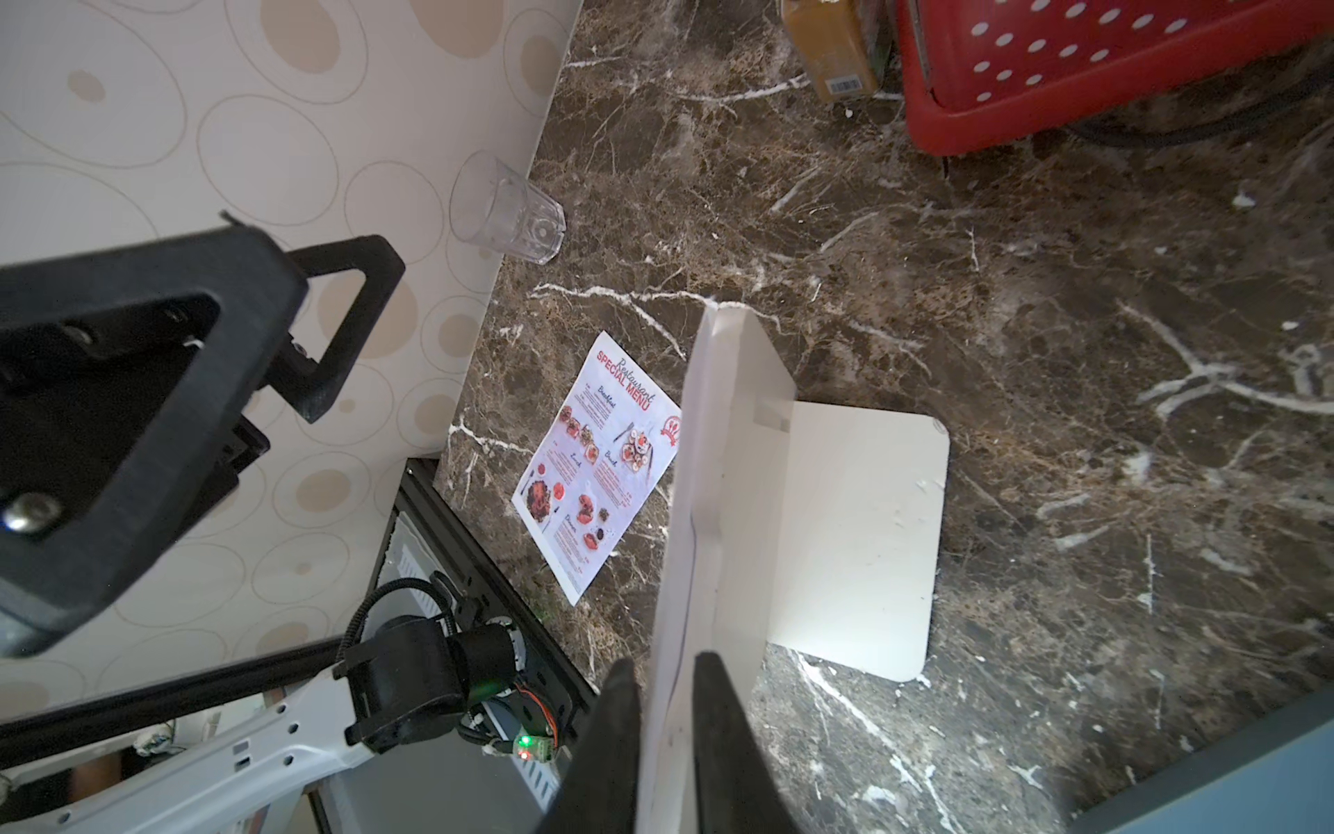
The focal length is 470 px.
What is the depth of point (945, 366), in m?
0.281
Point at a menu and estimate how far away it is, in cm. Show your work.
Location: (604, 456)
Edge pixels: (546, 560), (647, 375)
Span in pixels = √((647 − 546)² + (560 − 375)²) = 211 px
Real span ≈ 20.7 cm
Distance from the camera = focal length × real span / span in pixels = 470 × 20.7 / 211 = 46.1 cm
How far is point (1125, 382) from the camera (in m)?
0.233
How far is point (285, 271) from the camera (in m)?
0.102
